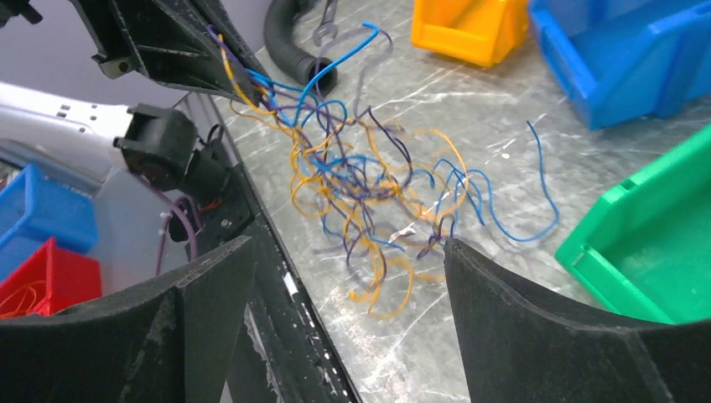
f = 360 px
> Laying a cloth over one half of the frame, left or right, which half leaves the yellow bin @ x=495, y=25 covered?
right
> Is it false that the yellow bin @ x=495, y=25 sits right of the photo's centre?
no
